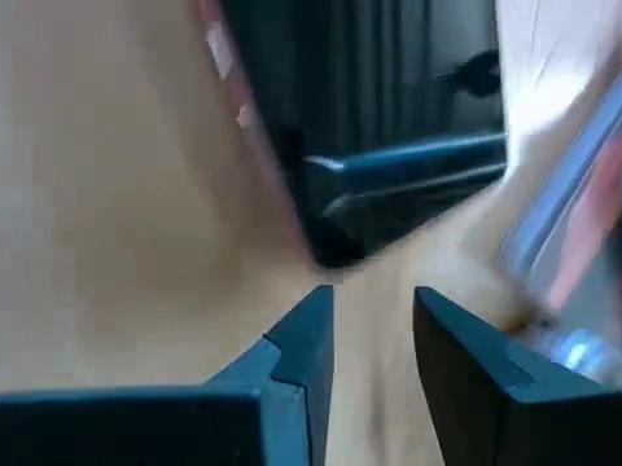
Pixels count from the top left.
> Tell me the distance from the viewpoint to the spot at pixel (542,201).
148 mm
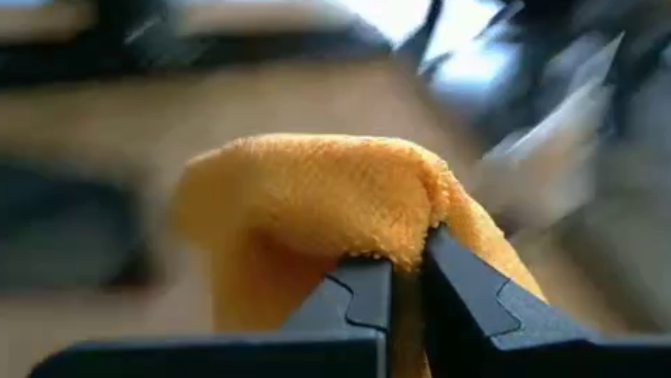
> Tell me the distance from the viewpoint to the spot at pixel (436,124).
561 mm
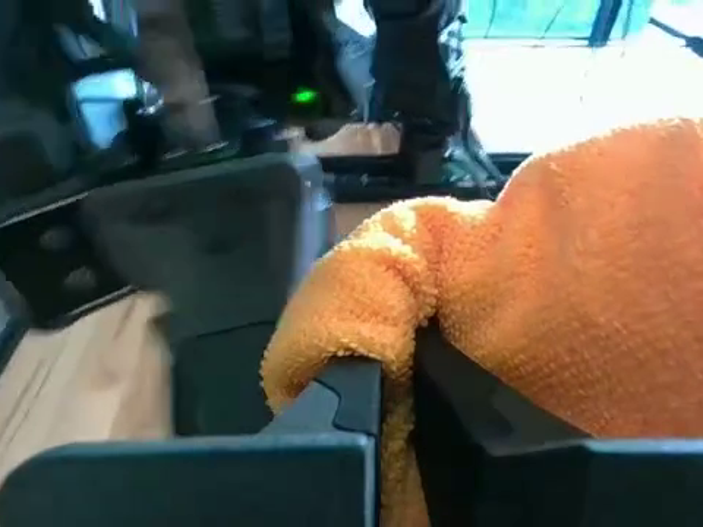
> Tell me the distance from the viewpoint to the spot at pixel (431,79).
435 mm
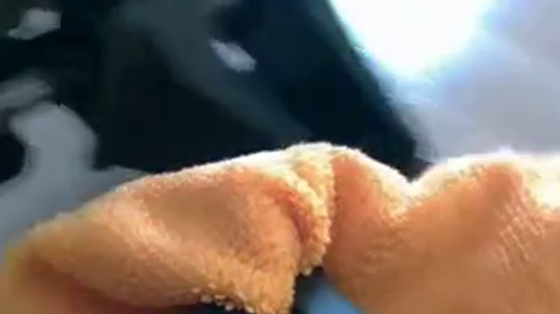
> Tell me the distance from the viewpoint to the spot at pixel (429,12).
319 mm
